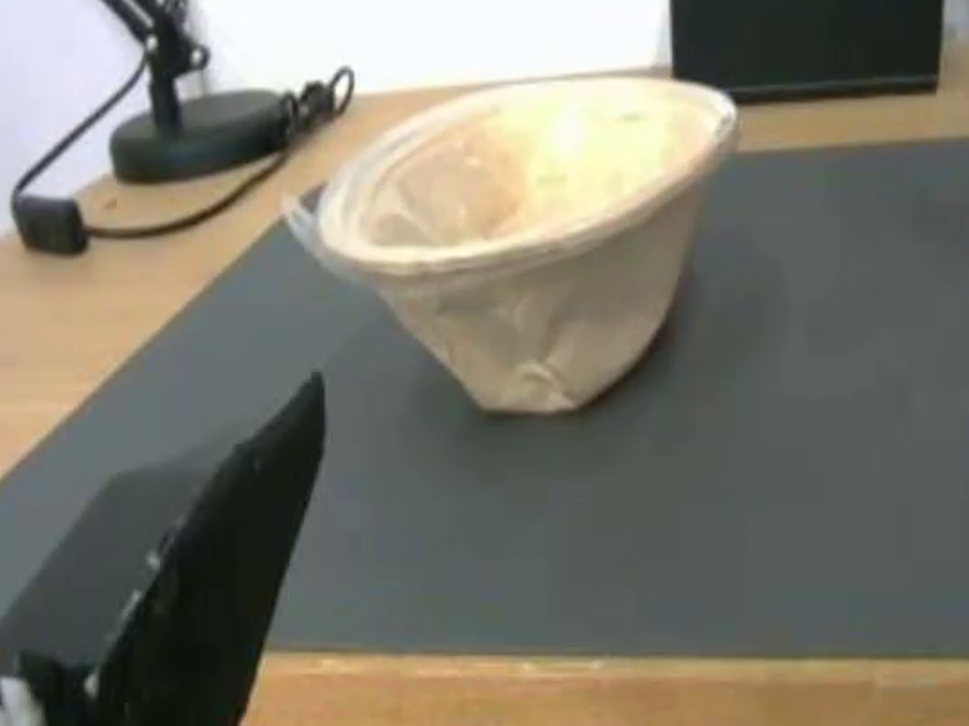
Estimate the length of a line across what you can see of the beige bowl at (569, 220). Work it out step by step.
True size ≈ 12.7 cm
Endpoints: (444, 107), (668, 310)
Apparent size = √((668 - 444)² + (310 - 107)²) = 302 px
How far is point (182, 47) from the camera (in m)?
0.70
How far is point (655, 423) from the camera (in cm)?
32.5
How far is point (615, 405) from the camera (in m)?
0.34
